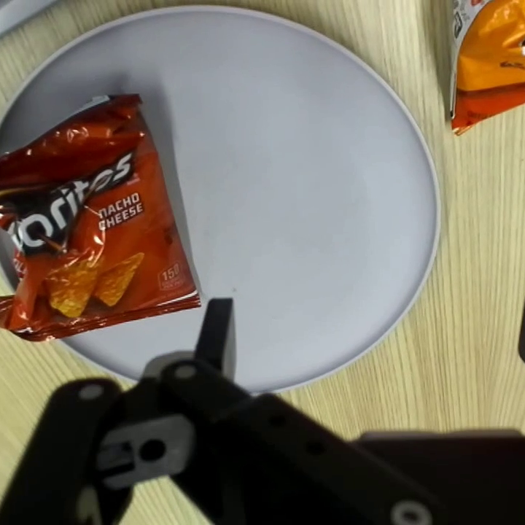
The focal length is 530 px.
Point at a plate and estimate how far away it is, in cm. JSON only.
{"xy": [303, 183], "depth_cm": 31.1}
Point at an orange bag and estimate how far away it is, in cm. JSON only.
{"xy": [522, 65], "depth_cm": 22.7}
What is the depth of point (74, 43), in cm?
24.9
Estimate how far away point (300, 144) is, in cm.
29.8
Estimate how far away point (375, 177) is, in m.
0.31
